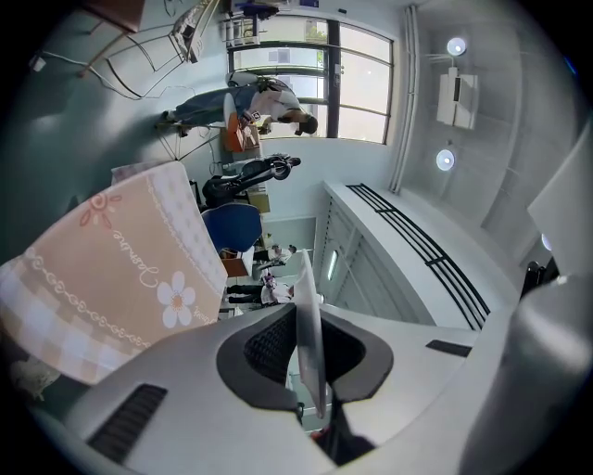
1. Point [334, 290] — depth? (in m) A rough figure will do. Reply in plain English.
In this image, the depth of point [334, 290] is roughly 4.3 m.
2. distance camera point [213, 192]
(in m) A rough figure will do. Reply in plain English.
Point [213, 192] lies at roughly 1.0 m from the camera.
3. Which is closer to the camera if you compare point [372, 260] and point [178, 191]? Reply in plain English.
The nearer to the camera, of point [372, 260] and point [178, 191], is point [178, 191].
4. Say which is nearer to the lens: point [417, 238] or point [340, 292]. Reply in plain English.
Checking point [417, 238] against point [340, 292], the one with less depth is point [417, 238].
